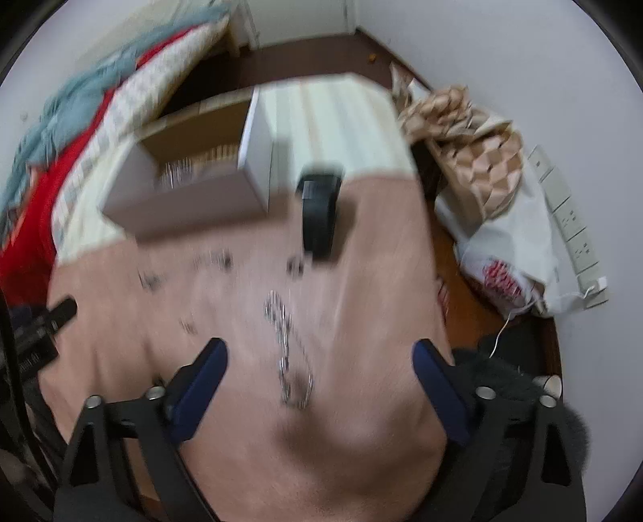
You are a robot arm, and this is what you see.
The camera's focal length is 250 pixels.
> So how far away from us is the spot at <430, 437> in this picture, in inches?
About 5.9 in
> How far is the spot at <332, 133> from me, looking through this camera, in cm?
About 26.1 cm
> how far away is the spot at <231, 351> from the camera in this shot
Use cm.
About 18.8 cm
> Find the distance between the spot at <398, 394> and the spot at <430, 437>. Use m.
About 0.050 m
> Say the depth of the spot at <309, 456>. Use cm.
About 15.2 cm
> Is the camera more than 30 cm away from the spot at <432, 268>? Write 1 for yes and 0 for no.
0
